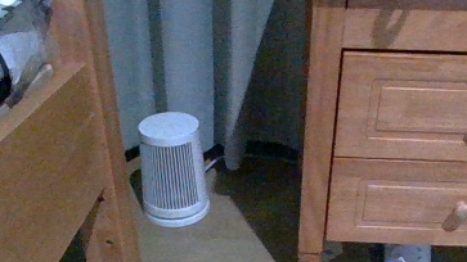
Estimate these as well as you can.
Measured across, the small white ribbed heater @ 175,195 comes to 4.4 inches.
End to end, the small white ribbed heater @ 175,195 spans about 8.5 inches.
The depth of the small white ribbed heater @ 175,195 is 37.9 inches.
